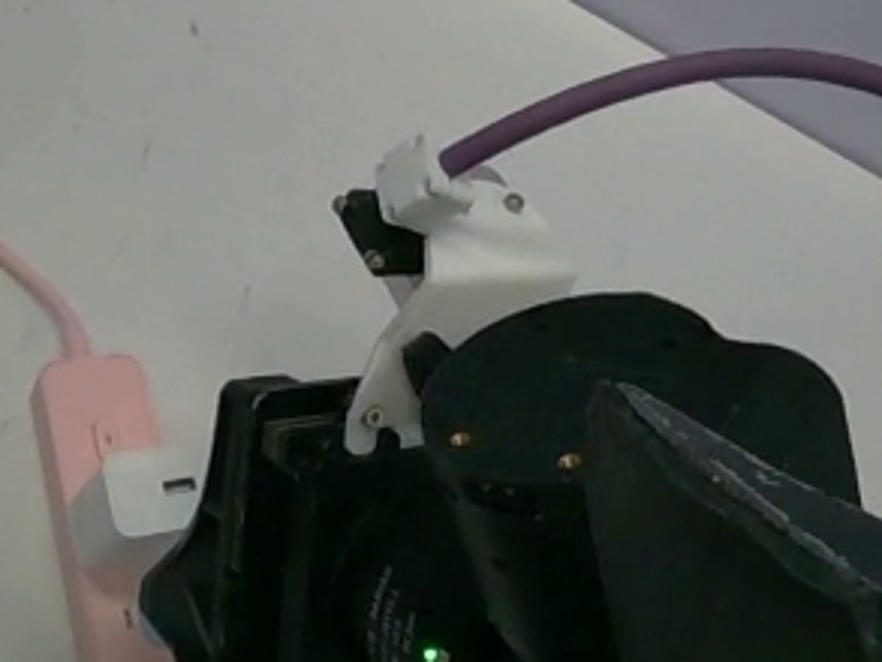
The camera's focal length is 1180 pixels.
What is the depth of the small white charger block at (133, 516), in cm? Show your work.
Physical size: about 4.5 cm
Endpoints: (133, 452), (133, 570)
Size in pixels = 570 - 452 = 118 px
Depth = focal length * physical size / size in pixels = 1180 * 4.5 / 118 = 45.0 cm
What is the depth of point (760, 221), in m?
0.751
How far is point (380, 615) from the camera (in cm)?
28.6
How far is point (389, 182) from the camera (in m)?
0.302
